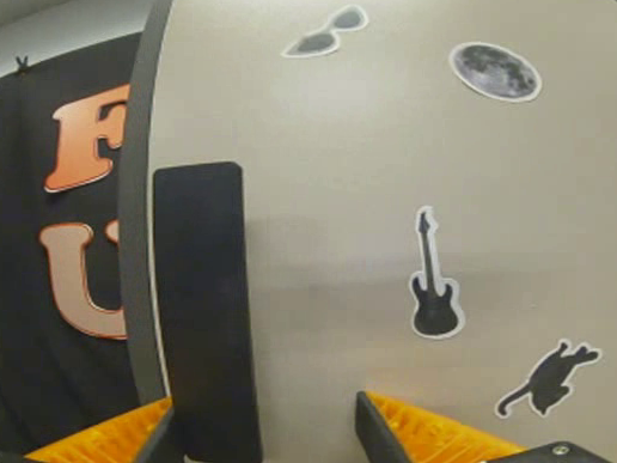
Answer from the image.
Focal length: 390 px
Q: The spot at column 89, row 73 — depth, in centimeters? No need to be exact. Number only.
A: 75
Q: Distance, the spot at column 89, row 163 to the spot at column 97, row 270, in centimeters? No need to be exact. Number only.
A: 27
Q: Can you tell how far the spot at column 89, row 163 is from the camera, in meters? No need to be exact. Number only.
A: 0.71
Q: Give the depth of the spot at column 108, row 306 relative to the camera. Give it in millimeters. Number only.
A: 696
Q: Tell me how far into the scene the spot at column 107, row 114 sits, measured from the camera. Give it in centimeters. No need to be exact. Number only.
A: 73
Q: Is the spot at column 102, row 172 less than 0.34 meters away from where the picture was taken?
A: No
